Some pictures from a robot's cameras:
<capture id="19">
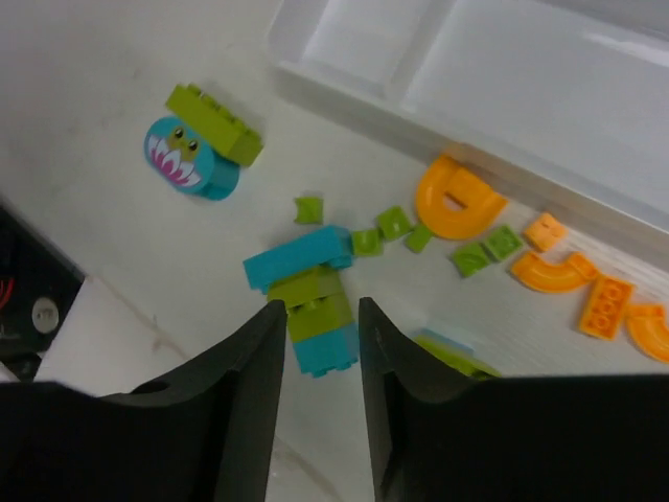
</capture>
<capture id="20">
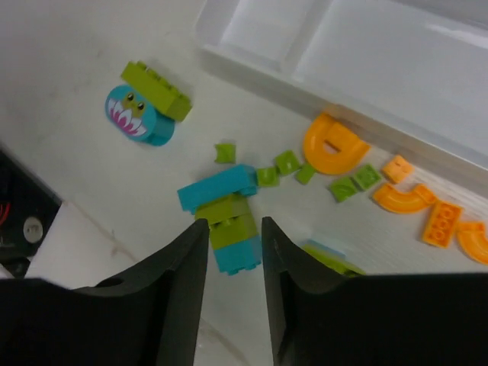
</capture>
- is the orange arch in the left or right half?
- right
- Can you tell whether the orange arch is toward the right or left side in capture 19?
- right
